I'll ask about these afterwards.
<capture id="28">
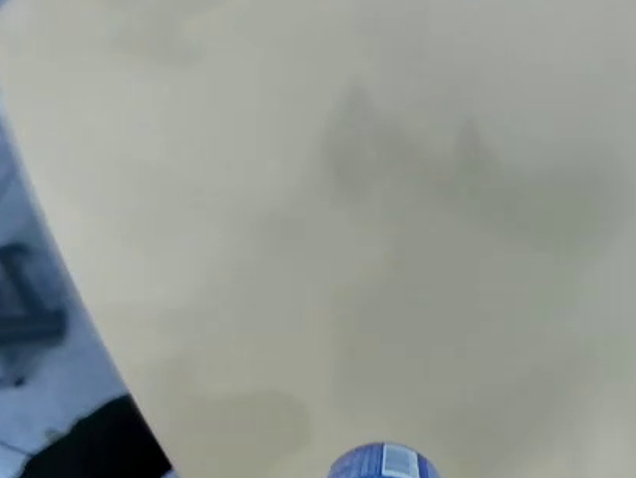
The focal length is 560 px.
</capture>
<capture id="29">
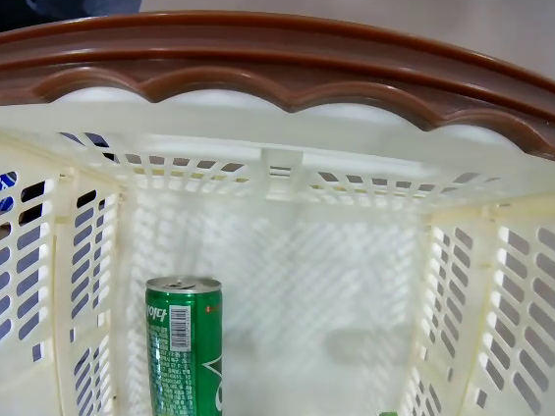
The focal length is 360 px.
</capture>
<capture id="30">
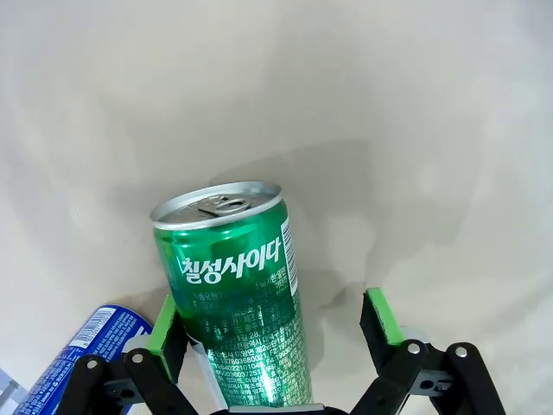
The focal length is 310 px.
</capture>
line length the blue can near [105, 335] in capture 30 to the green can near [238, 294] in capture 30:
97 millimetres
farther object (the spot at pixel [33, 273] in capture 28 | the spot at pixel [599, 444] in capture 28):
the spot at pixel [33, 273] in capture 28
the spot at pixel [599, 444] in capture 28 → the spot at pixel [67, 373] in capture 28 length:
1391 millimetres
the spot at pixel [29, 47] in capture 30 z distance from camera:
121 millimetres
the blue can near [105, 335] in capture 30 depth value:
142 millimetres
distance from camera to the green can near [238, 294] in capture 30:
102 millimetres
